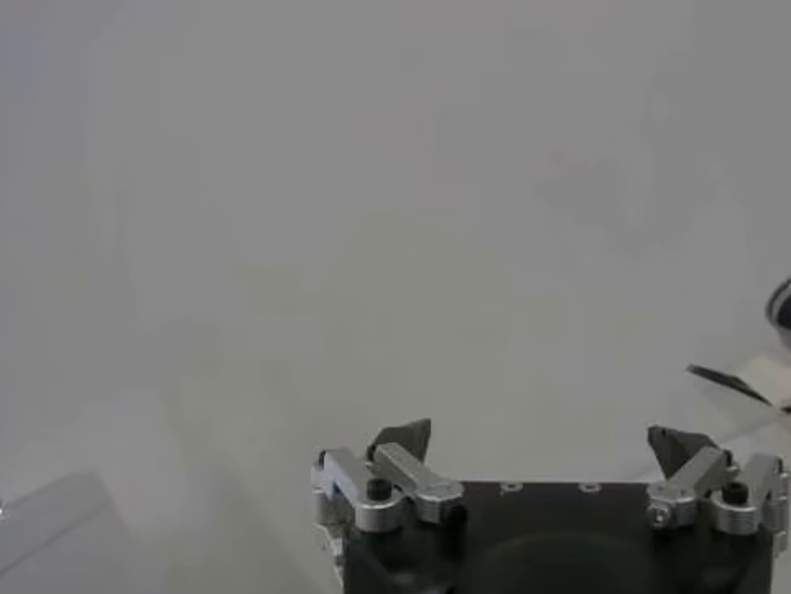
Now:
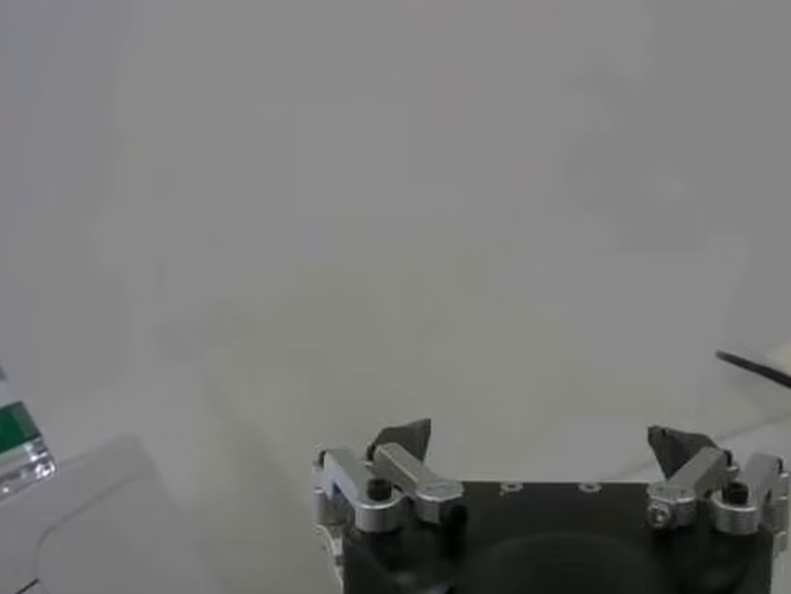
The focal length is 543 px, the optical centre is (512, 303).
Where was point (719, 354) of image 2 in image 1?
[690, 368]
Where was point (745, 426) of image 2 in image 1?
[724, 436]
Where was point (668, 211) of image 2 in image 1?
[636, 226]
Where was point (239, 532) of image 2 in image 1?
[206, 564]
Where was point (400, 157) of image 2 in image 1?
[365, 176]
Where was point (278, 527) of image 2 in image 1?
[247, 557]
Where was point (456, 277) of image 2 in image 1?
[425, 296]
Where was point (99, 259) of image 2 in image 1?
[51, 285]
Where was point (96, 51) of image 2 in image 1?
[44, 70]
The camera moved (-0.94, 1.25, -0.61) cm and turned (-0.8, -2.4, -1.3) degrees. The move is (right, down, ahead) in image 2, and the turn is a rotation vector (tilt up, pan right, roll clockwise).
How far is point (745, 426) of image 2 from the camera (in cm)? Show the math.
Same point in image 1: (724, 436)
Lens distortion: small
Without the rotation = (724, 436) rotated by (0.8, 2.4, 1.3) degrees = (747, 435)
Parallax in y = 435 - 426 = 9 px, too small to triangulate
Estimated depth ~ 70.6 cm
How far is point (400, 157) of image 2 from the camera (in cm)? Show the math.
Same point in image 1: (365, 176)
Lens distortion: small
Without the rotation = (365, 176) rotated by (0.8, 2.4, 1.3) degrees = (392, 166)
Parallax in y = 166 - 157 = 9 px, too small to triangulate
Estimated depth ~ 67.3 cm
